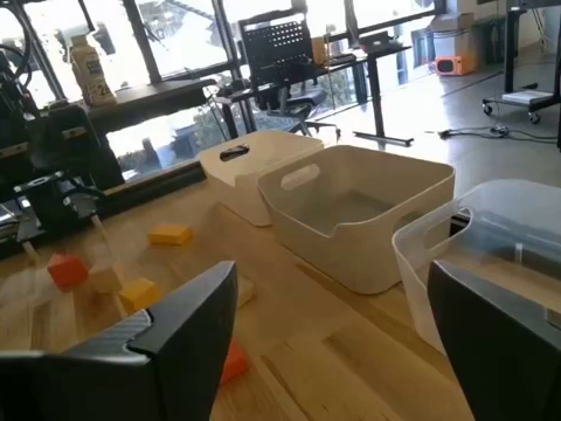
**What distance separates the surface at (98, 305) from the camera (meters)?**
0.44 metres

**How far is the surface at (96, 102) from me, looking through this camera (meters)?**
1.09 metres

**Along the viewing direction, how far away is the surface at (465, 97) (meters)?**
4.10 metres

**Farther one, the surface at (157, 145) or the surface at (233, 233)?**
the surface at (157, 145)

**Compute the depth of the surface at (210, 57) in camera coordinates. In meters, please.**
3.73 metres

**Need depth of the surface at (531, 61) from the camera. In meters, please.**
4.38 metres

**If you measured straight from the surface at (531, 61) to the surface at (233, 233) with a ruler, what would you get (meters)?**
5.26 metres

